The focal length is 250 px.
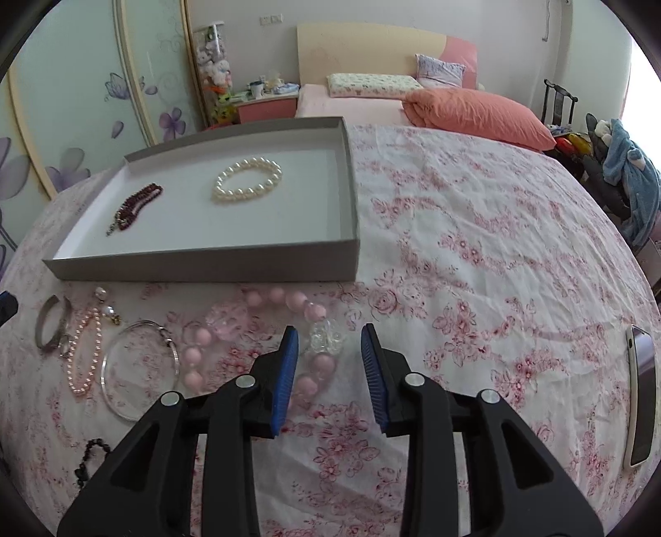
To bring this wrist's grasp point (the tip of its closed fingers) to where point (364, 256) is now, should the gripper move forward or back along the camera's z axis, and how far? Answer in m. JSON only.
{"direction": "forward", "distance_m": 0.037}

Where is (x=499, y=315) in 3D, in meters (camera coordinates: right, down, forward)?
(0.107, 0.030, 0.134)

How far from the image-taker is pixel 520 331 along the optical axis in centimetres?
12.5

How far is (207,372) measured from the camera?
0.12 m

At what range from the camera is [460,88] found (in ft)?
3.00

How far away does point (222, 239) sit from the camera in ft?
0.59

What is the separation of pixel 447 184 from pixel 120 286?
1.018ft

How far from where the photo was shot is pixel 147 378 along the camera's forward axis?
113 millimetres

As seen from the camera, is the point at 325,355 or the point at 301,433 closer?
the point at 301,433

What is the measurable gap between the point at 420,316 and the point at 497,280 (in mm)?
69

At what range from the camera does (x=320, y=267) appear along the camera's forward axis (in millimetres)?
141

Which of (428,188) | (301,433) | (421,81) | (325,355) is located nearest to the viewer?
(301,433)

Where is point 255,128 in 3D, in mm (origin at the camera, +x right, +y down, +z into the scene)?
(-90, -168, 264)

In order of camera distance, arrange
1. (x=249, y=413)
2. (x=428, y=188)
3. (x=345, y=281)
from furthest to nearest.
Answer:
(x=428, y=188)
(x=345, y=281)
(x=249, y=413)

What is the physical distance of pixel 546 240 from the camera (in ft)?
0.57

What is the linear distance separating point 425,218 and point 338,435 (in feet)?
0.54

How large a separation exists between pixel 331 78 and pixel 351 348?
1915 millimetres

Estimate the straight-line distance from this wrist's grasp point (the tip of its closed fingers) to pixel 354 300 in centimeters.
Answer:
2.8

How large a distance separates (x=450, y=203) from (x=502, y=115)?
1.06 metres

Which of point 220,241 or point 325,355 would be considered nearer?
point 325,355

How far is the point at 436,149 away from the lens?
0.904 ft

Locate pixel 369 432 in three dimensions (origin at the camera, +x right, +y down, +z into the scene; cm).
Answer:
(1.8, 7.6, 10.0)

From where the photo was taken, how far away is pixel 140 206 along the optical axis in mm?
219

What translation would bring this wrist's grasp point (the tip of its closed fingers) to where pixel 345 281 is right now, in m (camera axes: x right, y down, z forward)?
(0.008, -0.029, 0.024)

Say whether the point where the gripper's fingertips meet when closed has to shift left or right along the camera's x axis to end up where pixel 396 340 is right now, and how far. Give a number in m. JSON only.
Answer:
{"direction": "right", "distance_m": 0.034}

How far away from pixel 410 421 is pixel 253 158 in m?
0.28

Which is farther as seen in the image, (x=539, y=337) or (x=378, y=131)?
(x=378, y=131)
